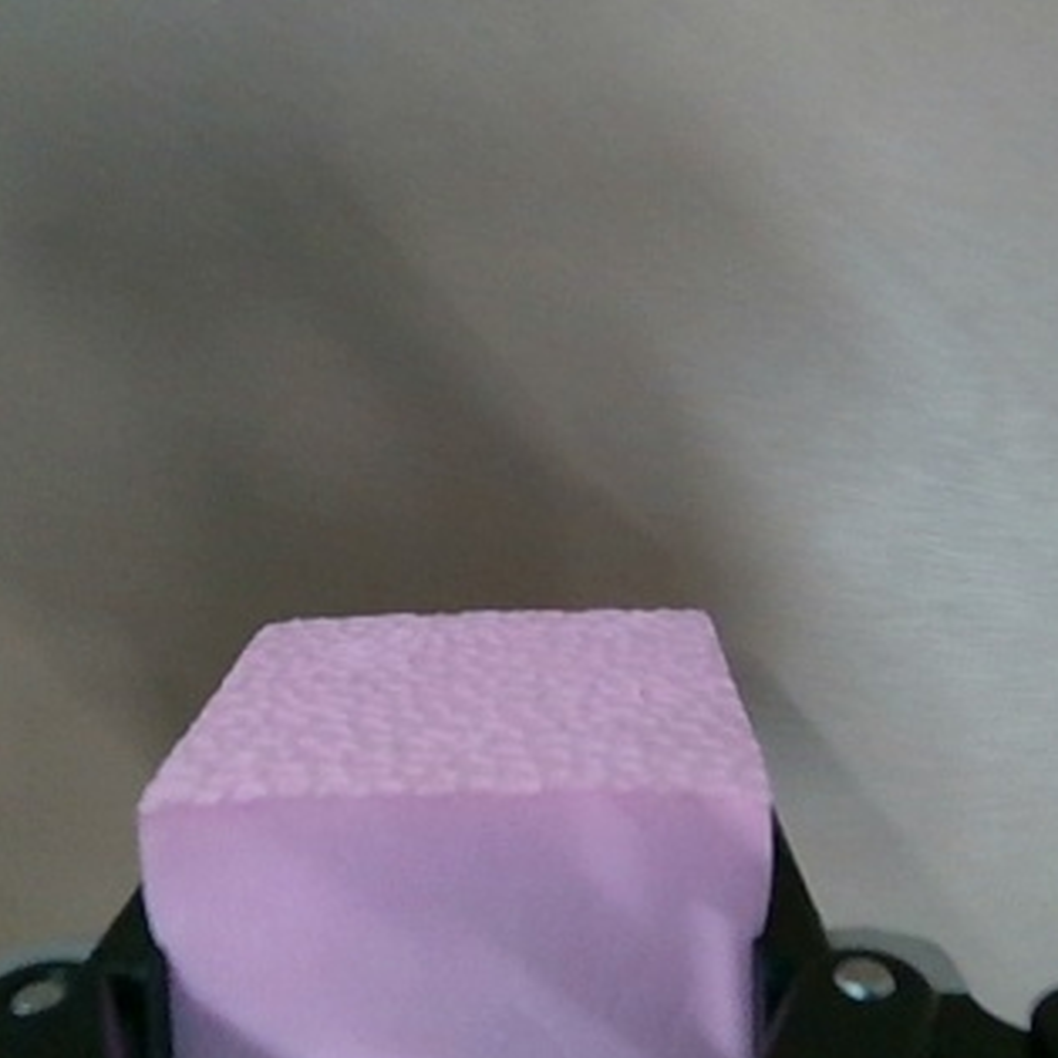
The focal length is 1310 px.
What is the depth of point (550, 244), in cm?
19.5
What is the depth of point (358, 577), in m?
0.200
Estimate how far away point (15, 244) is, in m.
0.200
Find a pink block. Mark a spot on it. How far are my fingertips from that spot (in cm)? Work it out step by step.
Where the fingertips would meet: at (484, 847), depth ≈ 16.4 cm
Pink block: at (463, 847), depth ≈ 11.8 cm
Ahead = object depth - fingertip depth = 11.8 - 16.4 = -4.6 cm
Right of the fingertips ≈ 0.1 cm
Down from the fingertips ≈ -1.7 cm
Total distance = sqrt(ahead^2 + right^2 + down^2) = sqrt((-4.6)^2 + 0.1^2 + (-1.7)^2) = 4.9 cm
